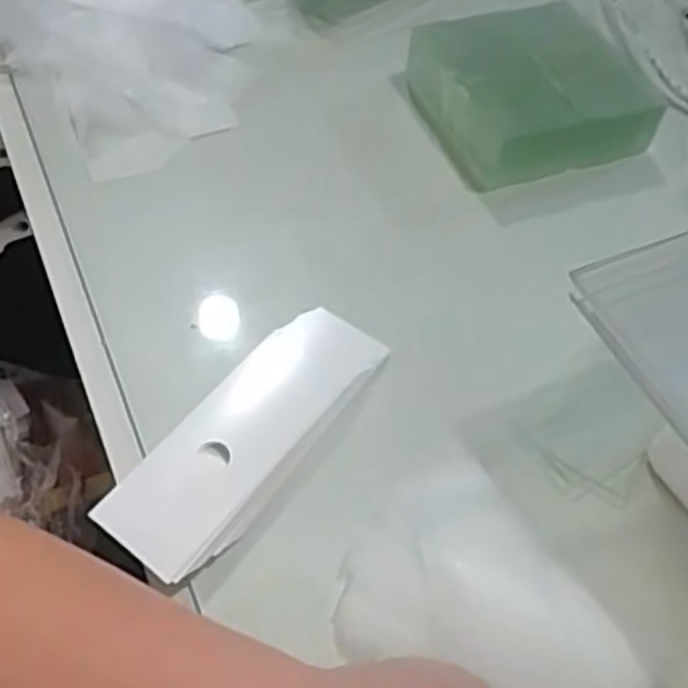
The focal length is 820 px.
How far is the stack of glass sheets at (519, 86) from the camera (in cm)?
60.5
